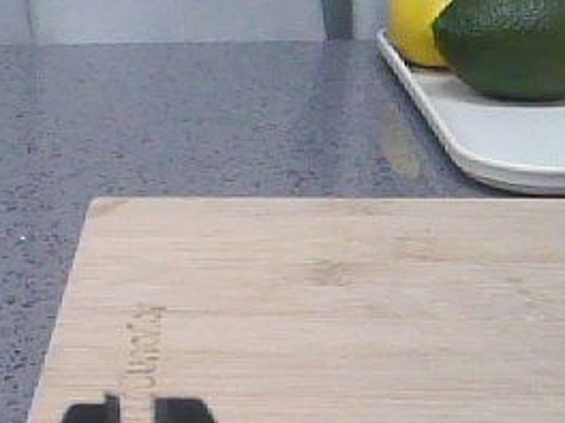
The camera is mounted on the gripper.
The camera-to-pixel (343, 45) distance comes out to 27 in.
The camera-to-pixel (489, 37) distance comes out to 21 in.
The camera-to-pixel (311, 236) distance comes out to 14 in.
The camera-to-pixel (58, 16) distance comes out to 27 in.
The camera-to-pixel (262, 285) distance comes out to 13 in.
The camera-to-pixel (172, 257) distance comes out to 13 in.
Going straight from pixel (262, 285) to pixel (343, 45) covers 15 in.
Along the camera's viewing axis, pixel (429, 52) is 23 in out.
